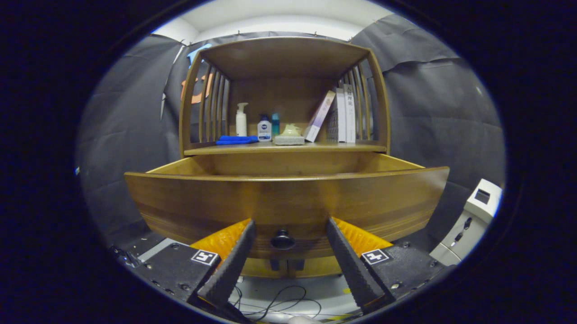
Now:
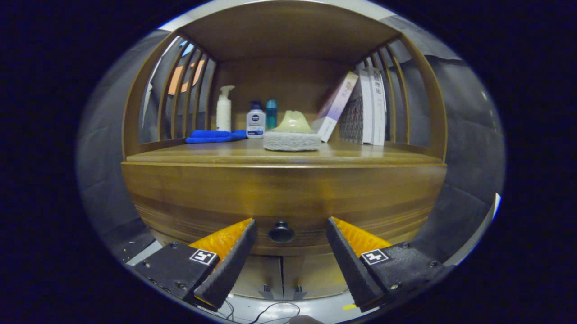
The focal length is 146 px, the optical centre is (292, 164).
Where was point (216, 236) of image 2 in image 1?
on the gripper
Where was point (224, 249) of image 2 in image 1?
on the gripper
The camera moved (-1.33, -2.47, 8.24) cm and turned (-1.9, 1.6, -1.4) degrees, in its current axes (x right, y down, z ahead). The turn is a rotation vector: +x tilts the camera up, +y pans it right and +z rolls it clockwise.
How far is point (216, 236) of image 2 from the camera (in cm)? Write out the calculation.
Same point in image 1: it moves with the camera, so can't triangulate
Depth: about 9.3 cm
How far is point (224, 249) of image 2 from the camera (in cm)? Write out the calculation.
Same point in image 1: it moves with the camera, so can't triangulate
Depth: about 8.0 cm
